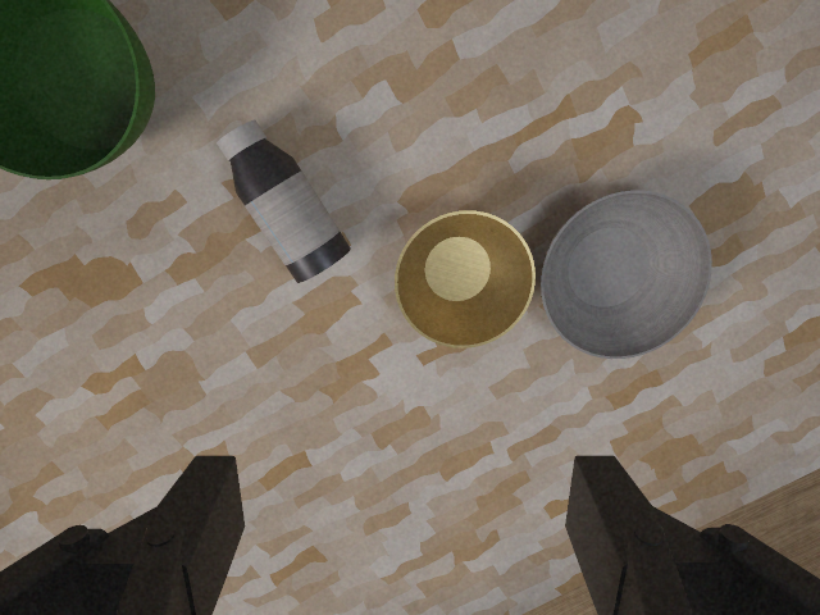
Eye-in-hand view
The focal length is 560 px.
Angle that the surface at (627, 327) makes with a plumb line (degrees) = 47 degrees
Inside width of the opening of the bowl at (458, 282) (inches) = 3.7 inches
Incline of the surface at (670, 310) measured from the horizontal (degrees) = 51 degrees
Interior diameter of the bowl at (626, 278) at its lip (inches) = 4.7 inches
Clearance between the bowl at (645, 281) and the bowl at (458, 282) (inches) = 0.3 inches
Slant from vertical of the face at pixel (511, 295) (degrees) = 30 degrees
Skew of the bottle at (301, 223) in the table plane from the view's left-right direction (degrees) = 59 degrees
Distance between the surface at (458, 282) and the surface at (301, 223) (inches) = 5.0 inches
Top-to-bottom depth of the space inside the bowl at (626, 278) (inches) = 1.3 inches
